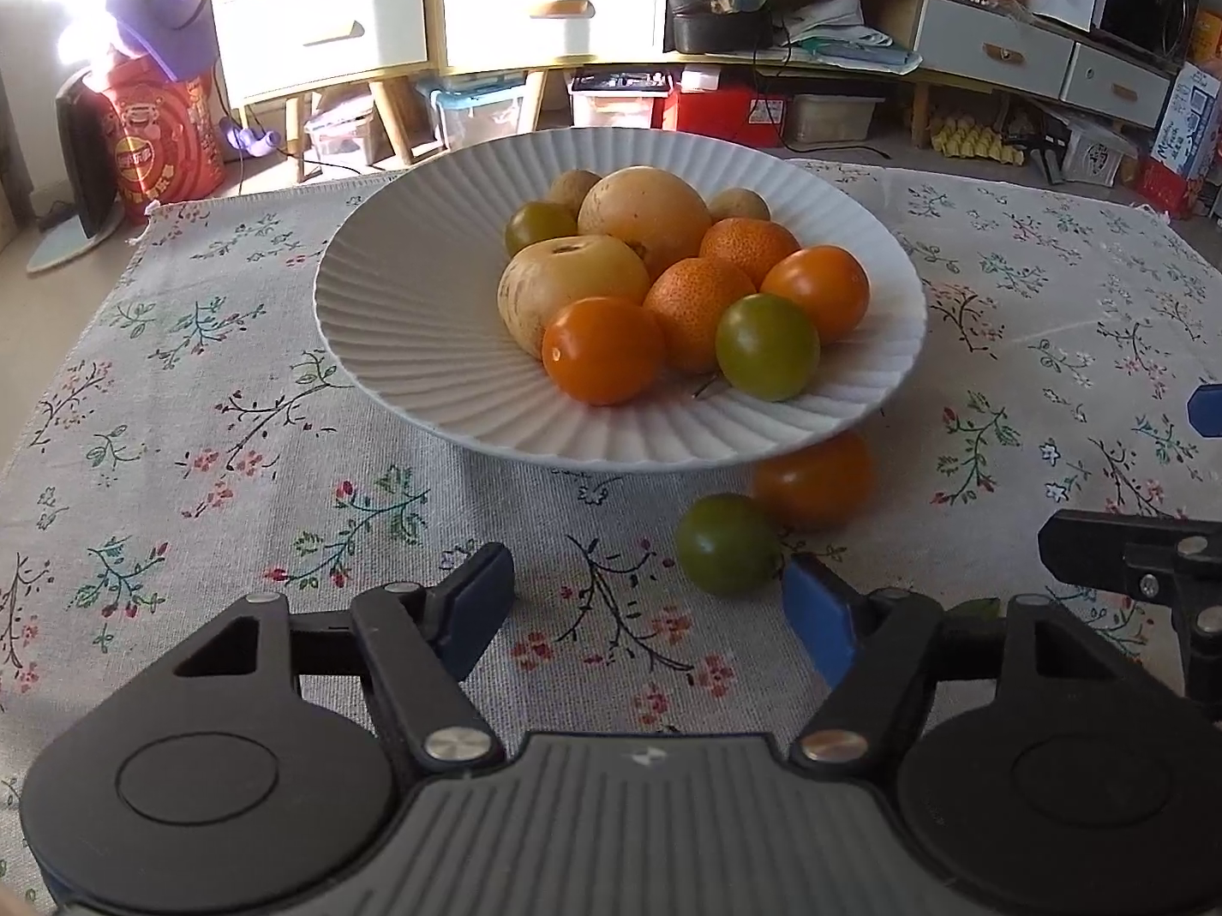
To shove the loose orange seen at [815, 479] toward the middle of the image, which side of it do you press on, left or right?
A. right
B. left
A.
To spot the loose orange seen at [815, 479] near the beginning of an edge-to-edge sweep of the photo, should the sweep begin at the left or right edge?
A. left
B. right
B.
